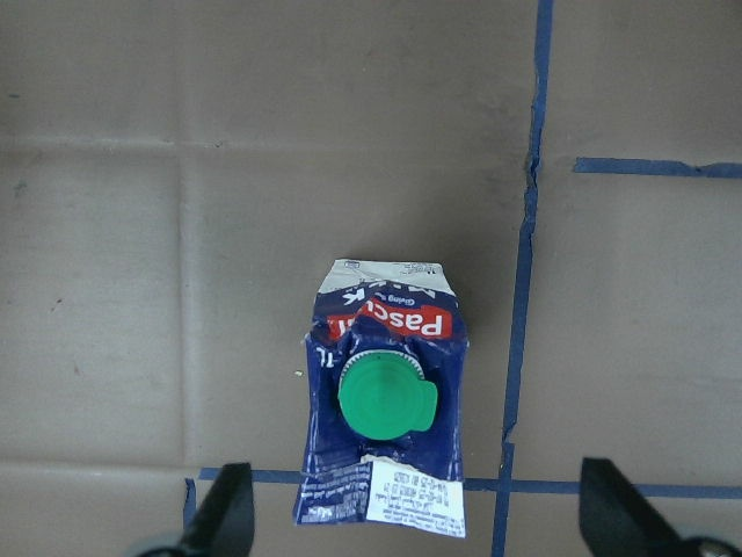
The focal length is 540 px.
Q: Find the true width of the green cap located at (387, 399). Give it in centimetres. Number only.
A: 4
